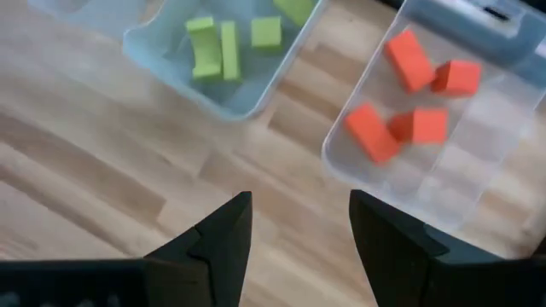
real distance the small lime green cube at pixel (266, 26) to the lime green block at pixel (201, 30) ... 0.069 metres
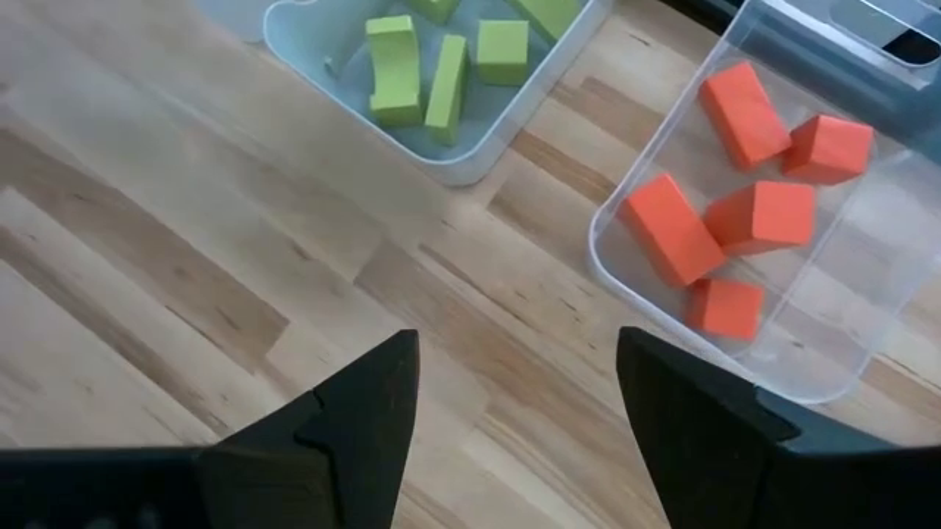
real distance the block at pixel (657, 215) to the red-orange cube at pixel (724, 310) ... 0.067 metres
